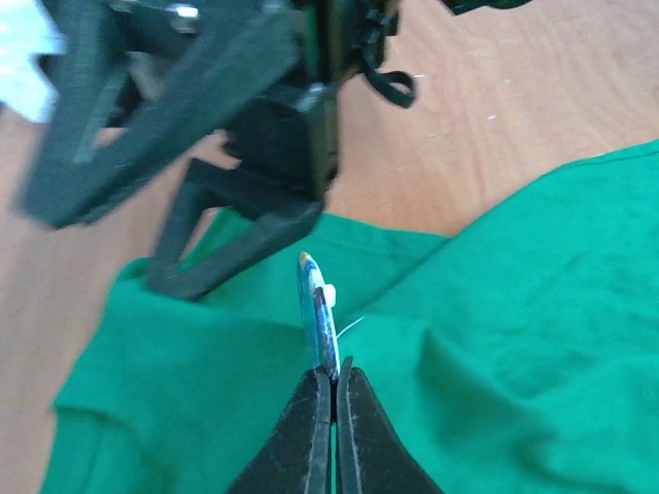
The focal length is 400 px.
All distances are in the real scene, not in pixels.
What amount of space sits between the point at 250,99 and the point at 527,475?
0.578ft

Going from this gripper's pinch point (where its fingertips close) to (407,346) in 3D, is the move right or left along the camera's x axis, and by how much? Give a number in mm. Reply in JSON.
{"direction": "right", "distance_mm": 36}

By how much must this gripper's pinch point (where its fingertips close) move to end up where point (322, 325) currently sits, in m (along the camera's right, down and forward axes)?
(-0.002, -0.016, 0.002)

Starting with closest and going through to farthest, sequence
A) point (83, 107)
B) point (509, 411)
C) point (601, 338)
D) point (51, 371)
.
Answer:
point (83, 107)
point (509, 411)
point (601, 338)
point (51, 371)

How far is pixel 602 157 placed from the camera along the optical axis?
253mm

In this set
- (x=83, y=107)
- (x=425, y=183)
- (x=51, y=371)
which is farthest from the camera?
(x=425, y=183)

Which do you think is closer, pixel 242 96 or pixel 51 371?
pixel 242 96

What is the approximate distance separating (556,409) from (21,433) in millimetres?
253

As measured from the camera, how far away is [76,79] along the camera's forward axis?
4.25 inches

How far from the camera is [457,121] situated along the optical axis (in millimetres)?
295

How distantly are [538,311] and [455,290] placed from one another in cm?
4.1

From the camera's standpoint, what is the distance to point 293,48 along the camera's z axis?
0.112 meters

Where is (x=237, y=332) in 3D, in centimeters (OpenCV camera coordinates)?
(-4.2, 4.0, 18.9)

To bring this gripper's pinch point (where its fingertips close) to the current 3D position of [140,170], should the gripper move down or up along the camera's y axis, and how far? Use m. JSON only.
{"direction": "up", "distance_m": 0.055}

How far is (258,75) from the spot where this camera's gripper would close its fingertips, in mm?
84

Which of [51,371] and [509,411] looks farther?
[51,371]

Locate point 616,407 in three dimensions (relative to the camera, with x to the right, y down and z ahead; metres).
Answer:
(0.122, 0.067, 0.167)

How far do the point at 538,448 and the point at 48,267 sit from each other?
0.296 metres

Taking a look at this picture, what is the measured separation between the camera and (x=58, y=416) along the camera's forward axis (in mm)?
200

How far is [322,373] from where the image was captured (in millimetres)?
88

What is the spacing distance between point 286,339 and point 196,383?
49 mm

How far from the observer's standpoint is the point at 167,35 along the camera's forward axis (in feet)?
0.367

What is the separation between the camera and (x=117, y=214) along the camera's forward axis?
28.4 centimetres

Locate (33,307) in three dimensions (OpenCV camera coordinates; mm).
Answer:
(-181, 36, 246)

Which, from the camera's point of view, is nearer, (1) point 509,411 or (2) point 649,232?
(1) point 509,411

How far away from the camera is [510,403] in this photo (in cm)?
16.4
